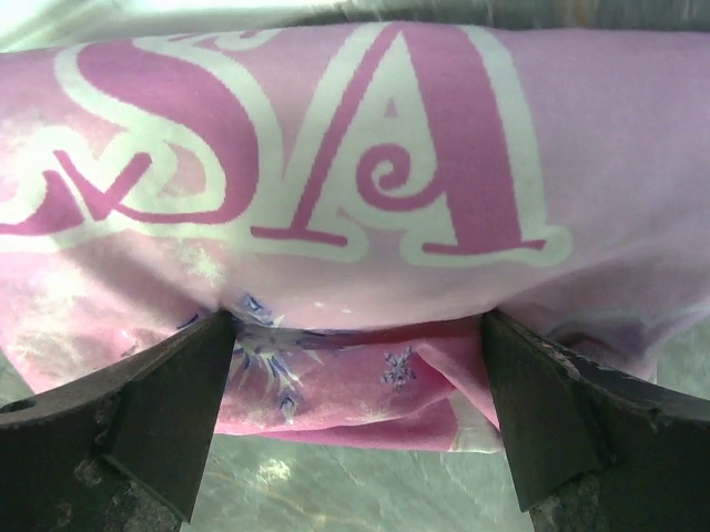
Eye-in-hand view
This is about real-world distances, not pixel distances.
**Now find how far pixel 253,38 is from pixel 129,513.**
~107 millimetres

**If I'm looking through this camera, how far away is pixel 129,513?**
~85 millimetres

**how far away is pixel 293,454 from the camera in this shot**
~237 millimetres

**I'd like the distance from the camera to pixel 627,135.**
~96 millimetres

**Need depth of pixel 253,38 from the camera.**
~103 millimetres

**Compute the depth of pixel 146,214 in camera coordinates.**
~114 millimetres

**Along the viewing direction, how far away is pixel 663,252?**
~109 millimetres

